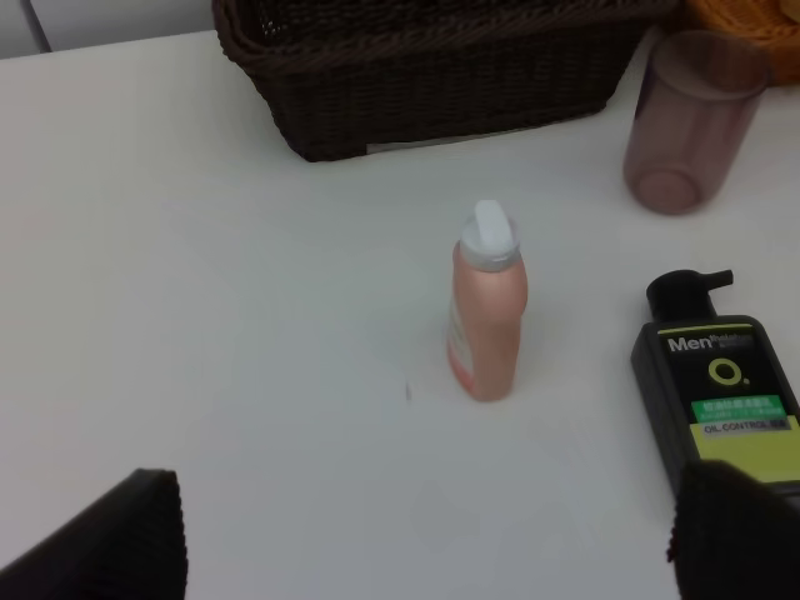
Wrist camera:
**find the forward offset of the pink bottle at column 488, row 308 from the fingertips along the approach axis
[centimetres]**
22.3cm

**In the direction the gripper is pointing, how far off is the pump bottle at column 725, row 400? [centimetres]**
21.9cm

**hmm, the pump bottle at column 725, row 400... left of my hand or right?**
right

